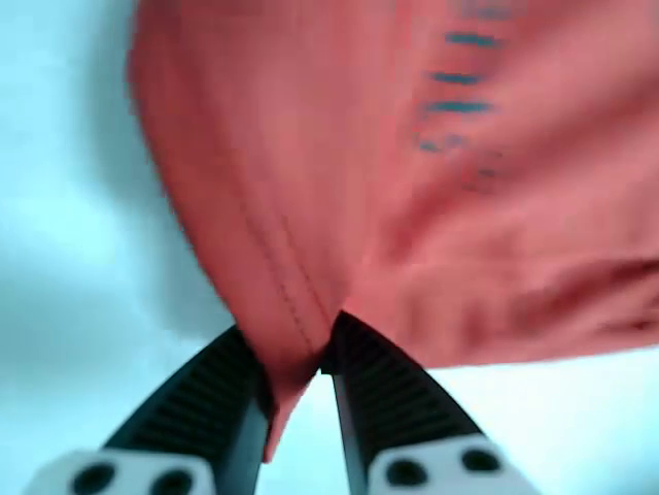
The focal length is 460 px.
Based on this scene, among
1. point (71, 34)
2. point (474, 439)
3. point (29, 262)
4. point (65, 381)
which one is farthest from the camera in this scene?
point (65, 381)

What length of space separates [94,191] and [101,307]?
0.149ft

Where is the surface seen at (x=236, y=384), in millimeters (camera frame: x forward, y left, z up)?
(99, 20, -29)

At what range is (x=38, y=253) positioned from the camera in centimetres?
14.0

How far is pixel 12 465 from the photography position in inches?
8.12

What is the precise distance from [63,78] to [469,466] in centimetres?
11.9

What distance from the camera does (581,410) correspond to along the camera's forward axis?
0.712ft

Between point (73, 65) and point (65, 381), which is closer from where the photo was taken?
point (73, 65)

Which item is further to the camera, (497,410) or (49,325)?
(497,410)

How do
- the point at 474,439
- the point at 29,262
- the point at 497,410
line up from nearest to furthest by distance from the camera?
the point at 474,439
the point at 29,262
the point at 497,410

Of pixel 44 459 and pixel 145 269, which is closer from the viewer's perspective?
pixel 145 269

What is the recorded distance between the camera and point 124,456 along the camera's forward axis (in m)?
0.075

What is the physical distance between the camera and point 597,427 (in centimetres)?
22.6

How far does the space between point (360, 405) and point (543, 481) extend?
0.217 meters

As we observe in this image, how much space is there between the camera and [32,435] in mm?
194

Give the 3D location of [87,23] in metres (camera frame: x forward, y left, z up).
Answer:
(0.103, 0.053, 0.049)

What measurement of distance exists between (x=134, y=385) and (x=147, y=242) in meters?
0.070

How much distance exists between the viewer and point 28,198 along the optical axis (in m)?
0.128

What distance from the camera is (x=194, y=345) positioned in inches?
6.66

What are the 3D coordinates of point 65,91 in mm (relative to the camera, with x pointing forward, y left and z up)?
(111, 63, 37)

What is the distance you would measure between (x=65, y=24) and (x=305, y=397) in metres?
0.152

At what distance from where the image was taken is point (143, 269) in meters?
0.147

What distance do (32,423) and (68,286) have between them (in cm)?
8.1
